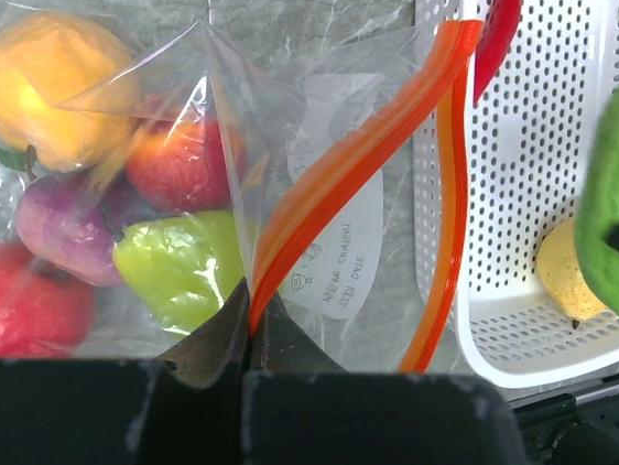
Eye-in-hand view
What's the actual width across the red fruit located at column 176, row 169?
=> The true width of the red fruit located at column 176, row 169 is 5.3 centimeters.
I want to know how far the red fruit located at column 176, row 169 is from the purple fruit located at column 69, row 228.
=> Taking depth into account, the red fruit located at column 176, row 169 and the purple fruit located at column 69, row 228 are 6.3 centimeters apart.
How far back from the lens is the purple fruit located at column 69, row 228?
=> Measured from the camera, the purple fruit located at column 69, row 228 is 22.3 centimeters away.
